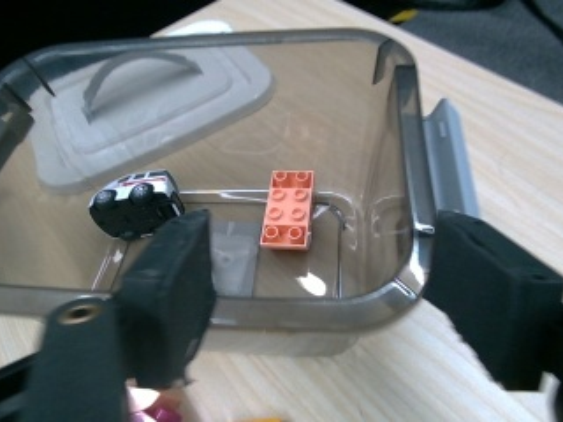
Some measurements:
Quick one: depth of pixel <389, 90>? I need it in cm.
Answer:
19.3
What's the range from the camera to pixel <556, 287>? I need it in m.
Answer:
0.064
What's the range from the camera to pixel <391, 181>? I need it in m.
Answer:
0.171
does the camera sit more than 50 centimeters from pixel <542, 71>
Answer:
Yes.
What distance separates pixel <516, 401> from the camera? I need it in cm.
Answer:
21.1
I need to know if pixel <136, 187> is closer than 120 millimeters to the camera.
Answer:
No.
